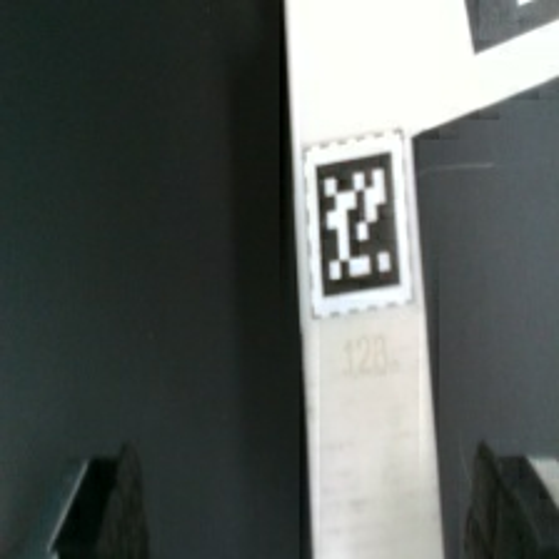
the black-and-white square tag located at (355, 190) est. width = 25 millimetres.
